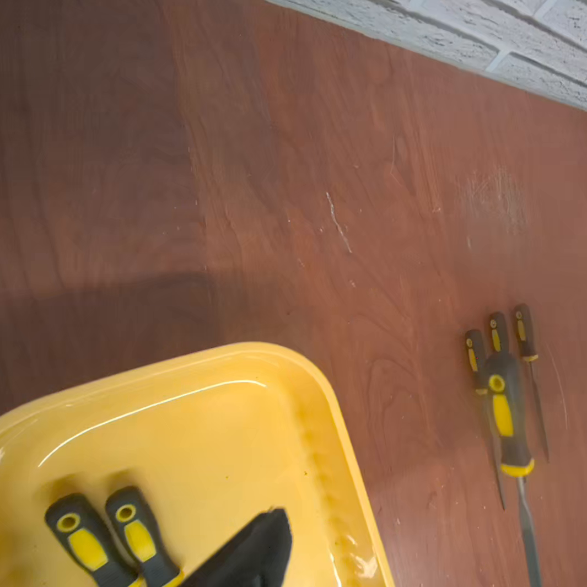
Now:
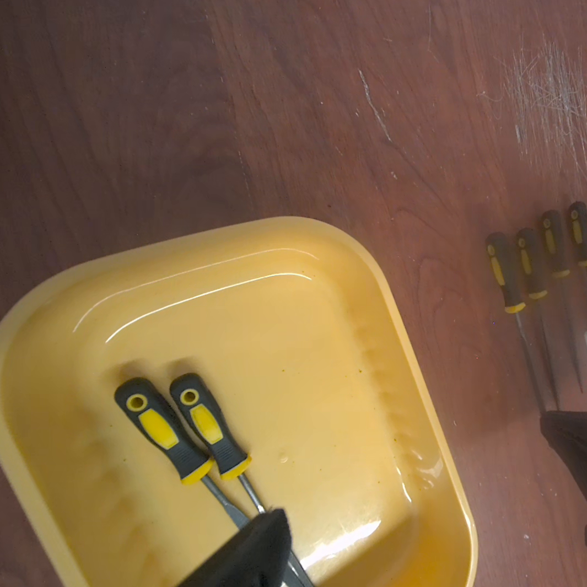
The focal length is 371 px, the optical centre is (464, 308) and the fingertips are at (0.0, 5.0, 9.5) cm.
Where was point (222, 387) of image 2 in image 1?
[160, 498]
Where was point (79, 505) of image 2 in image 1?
out of view
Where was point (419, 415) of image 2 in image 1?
[358, 521]
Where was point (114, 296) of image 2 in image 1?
[60, 413]
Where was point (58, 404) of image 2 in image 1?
out of view
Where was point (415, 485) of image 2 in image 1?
out of view
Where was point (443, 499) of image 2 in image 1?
out of view
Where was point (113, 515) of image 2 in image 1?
out of view
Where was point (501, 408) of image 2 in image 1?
[446, 503]
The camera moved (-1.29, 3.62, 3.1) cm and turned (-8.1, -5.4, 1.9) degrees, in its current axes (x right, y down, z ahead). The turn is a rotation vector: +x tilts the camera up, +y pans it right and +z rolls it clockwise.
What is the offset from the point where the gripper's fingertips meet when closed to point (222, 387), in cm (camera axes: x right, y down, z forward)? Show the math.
Same point in image 1: (160, 498)
Lens distortion: small, but non-square pixels can throw off triangulation
Depth by eye ≈ 22.6 cm
Right of the camera ≈ -14.8 cm
Down from the camera ≈ 4.4 cm
Offset = (right, down, depth) - fingertips = (-14.8, 4.4, 22.6) - (0.0, 5.0, 9.5) = (-14.8, -0.6, 13.1) cm
Would closing now pinch that exact spot? no
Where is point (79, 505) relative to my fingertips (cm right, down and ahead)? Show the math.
Same point in image 1: out of view, so can't triangulate
Depth by eye ≈ 16.7 cm
Right of the camera ≈ -17.5 cm
Down from the camera ≈ 8.3 cm
Offset = (right, down, depth) - fingertips = (-17.5, 8.3, 16.7) - (0.0, 5.0, 9.5) = (-17.5, 3.3, 7.2) cm
Would closing now pinch that exact spot? no
